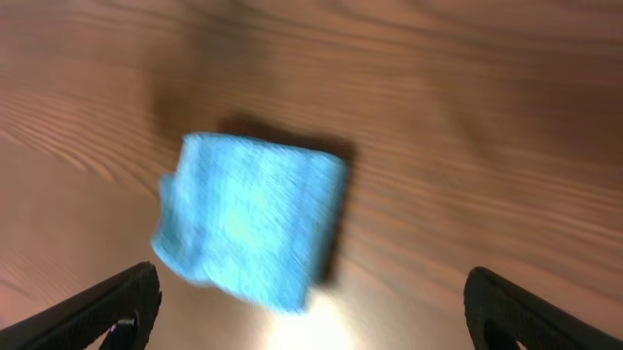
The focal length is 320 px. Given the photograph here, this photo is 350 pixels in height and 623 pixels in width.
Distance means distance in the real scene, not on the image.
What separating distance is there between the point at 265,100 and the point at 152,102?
0.157 metres

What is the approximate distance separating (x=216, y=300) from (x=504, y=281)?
279 millimetres

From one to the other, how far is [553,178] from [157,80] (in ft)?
1.320

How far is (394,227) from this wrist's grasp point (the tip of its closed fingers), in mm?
168

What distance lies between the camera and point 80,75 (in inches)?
17.34

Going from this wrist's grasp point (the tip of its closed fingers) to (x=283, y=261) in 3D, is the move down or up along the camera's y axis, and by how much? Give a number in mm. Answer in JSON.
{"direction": "down", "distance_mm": 31}

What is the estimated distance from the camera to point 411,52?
263mm

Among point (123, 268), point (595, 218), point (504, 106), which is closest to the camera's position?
point (595, 218)

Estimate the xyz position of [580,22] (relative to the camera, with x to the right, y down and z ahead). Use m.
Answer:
(0.190, -0.106, 0.219)

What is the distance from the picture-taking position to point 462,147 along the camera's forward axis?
0.238 m

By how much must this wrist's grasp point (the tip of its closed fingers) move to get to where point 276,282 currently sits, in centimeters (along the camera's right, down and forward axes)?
(-2.4, 4.7, 14.2)

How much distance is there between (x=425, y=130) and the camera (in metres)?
0.250

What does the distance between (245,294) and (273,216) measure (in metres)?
0.066

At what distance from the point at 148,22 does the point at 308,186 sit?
0.328 metres

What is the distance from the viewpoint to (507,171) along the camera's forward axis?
0.224 meters

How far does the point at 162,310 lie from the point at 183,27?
0.320 metres

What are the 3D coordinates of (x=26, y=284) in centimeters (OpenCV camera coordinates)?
(-37.8, 14.9, 42.0)

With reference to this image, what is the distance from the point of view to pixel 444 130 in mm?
245

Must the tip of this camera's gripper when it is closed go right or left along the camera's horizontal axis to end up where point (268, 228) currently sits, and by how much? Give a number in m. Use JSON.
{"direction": "left", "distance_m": 0.031}

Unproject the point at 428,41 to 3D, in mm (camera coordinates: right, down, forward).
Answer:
(99, -109, 259)

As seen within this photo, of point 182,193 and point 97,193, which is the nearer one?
point 182,193

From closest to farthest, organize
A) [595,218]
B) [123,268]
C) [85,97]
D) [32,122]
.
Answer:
[595,218] < [123,268] < [85,97] < [32,122]

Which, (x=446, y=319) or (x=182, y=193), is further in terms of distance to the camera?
(x=182, y=193)

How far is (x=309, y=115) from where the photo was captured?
292 mm

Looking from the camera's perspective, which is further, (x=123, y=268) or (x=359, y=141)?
(x=123, y=268)

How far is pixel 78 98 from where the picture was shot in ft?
1.423

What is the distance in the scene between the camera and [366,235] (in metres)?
0.256
